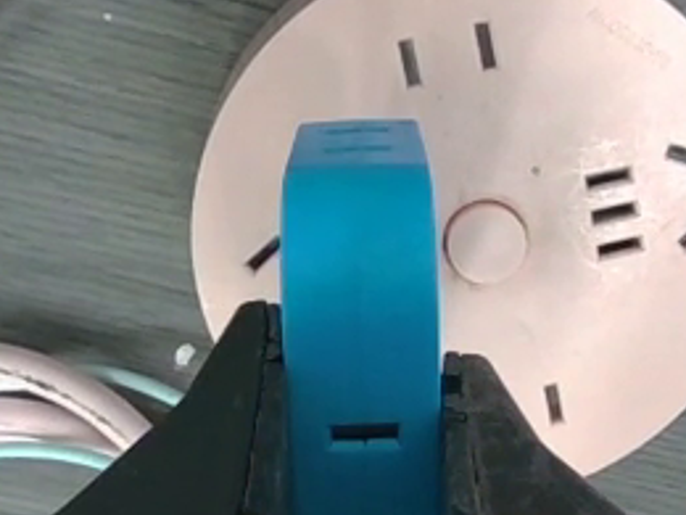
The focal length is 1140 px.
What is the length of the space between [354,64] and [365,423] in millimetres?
83

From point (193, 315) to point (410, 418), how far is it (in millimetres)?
117

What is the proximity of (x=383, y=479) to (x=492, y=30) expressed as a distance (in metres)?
0.09

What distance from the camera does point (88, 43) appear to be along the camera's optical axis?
8.36 inches

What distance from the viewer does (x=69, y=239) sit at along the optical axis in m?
0.22

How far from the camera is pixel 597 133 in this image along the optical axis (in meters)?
0.19

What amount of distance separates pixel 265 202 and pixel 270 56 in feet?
0.08

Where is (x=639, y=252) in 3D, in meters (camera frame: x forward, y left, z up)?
(0.198, -0.052, 0.001)

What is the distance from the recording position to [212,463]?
0.10 metres

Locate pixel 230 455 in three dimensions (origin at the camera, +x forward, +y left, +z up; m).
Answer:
(0.102, 0.010, -0.017)

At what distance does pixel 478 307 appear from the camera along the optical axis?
200 mm

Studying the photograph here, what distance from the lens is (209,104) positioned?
21.6 centimetres

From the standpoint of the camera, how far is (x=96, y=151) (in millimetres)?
219

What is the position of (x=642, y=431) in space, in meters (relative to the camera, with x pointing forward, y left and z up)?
(0.209, -0.056, -0.032)

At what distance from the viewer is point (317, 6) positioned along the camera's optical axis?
184mm

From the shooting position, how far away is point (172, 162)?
21.9 centimetres

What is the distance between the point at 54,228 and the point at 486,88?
9.0 cm
